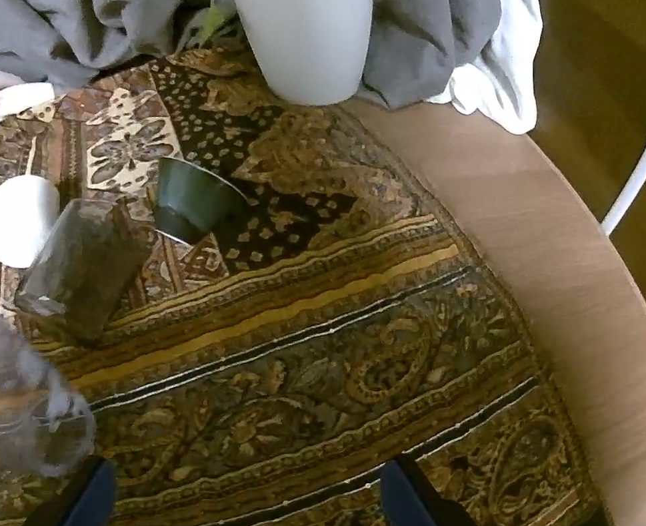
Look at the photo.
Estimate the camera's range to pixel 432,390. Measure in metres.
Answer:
0.247 m
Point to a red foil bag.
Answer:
red foil bag not visible
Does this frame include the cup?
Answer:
yes
